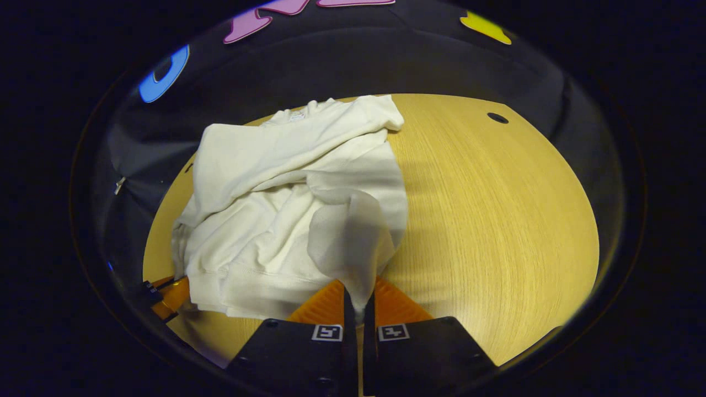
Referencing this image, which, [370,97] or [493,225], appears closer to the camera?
[493,225]

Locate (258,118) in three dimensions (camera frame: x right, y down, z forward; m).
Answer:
(-0.307, -0.309, 0.444)

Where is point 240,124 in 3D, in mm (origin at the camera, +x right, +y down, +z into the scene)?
(-385, -303, 450)

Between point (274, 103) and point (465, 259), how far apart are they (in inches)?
22.66

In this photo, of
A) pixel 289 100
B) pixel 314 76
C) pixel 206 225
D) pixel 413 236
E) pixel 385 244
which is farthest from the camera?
pixel 289 100

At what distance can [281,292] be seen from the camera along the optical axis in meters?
0.137

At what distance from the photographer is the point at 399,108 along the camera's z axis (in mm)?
338

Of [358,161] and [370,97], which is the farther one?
[370,97]

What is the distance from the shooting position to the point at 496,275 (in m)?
0.124

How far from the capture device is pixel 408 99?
1.186 feet

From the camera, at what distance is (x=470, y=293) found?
0.400 ft

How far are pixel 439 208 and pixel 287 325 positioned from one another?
18.8 centimetres

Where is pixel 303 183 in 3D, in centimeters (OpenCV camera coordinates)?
(-6.3, -2.7, 21.3)

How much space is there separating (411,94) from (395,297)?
507 mm

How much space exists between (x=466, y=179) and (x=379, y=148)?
131mm

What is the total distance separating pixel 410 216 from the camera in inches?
7.24

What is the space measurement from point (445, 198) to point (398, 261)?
0.329 ft

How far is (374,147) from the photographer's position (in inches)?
9.54

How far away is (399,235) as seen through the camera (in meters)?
0.168

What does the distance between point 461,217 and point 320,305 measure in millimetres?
171

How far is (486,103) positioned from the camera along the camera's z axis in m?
0.331

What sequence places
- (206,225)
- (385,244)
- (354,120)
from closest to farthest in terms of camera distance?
(385,244) → (206,225) → (354,120)

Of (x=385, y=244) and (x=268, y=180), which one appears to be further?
(x=268, y=180)
